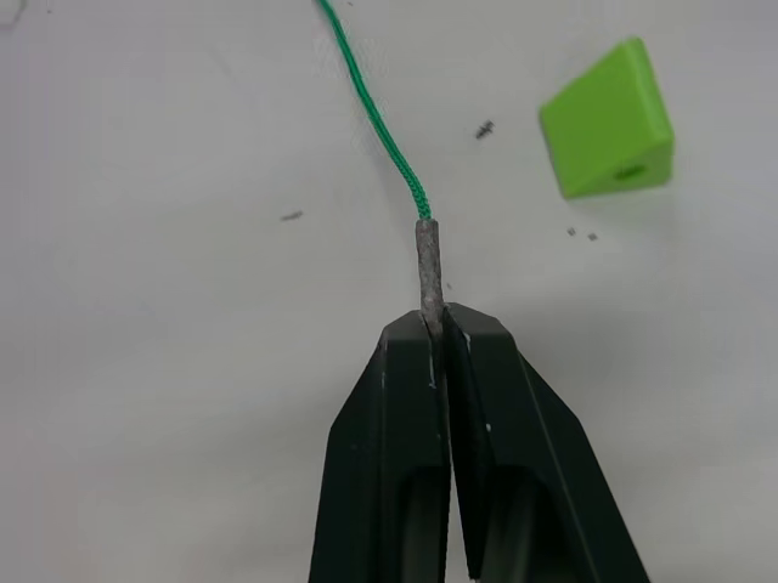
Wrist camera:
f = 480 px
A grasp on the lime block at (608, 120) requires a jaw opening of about 3.2 cm.
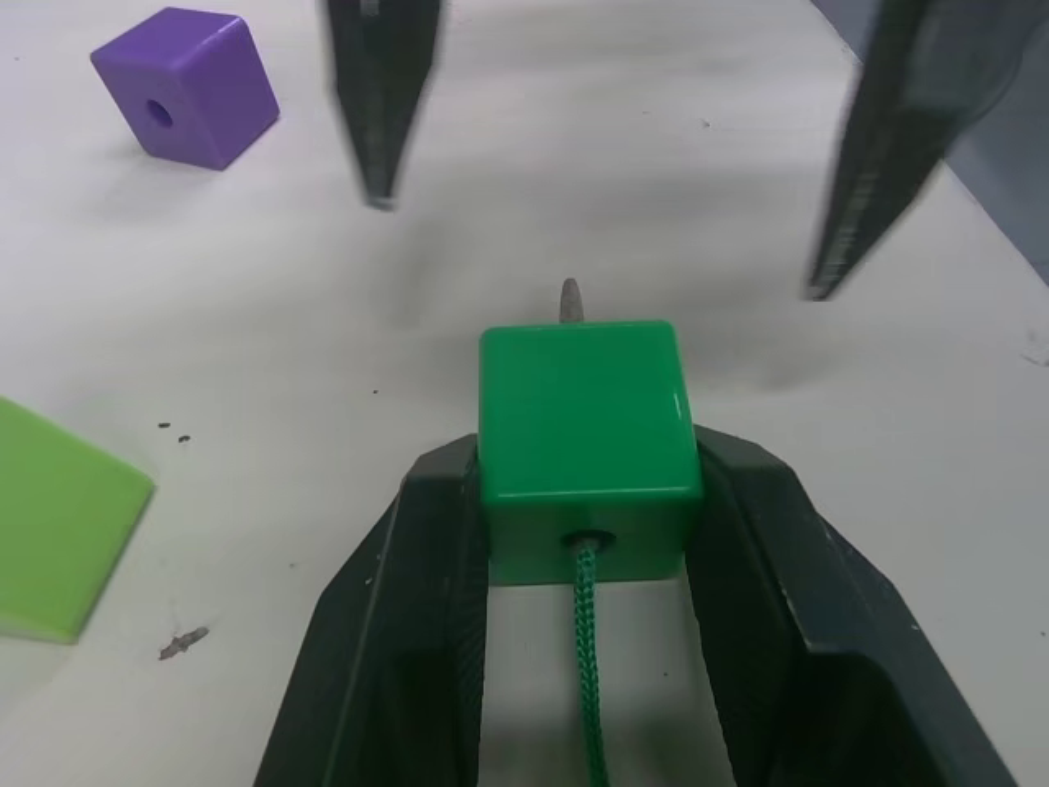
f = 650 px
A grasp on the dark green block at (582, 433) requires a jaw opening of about 2.7 cm.
